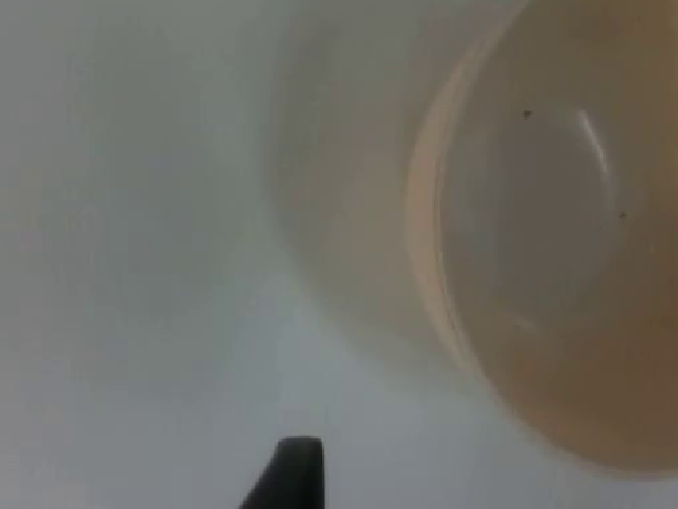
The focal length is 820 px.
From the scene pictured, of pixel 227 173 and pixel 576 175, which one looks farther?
pixel 576 175

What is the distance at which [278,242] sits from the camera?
0.862 ft

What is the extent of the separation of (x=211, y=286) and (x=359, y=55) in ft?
0.290

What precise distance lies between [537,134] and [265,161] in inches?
3.87

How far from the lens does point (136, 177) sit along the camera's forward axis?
247 mm

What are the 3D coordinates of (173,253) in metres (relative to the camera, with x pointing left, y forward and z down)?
(0.050, 0.252, 0.000)

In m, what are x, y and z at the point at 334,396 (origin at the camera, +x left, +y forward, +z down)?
(0.001, 0.273, 0.047)

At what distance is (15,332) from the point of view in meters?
0.239

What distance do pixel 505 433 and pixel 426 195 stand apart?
0.094m

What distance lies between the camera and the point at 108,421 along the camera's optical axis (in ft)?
0.816

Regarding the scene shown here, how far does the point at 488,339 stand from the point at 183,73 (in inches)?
5.14

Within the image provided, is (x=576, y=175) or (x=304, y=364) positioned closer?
(x=304, y=364)

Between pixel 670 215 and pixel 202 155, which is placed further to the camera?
pixel 670 215

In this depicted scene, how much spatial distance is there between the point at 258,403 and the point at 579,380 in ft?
0.349

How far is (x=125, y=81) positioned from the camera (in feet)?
0.804

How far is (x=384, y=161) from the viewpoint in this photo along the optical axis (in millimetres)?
272

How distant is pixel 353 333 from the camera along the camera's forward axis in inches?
10.77

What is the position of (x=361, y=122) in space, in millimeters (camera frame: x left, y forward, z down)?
(-7, 270, -43)

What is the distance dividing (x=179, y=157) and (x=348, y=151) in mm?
55

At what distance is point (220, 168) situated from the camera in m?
0.256

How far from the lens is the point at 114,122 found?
245mm
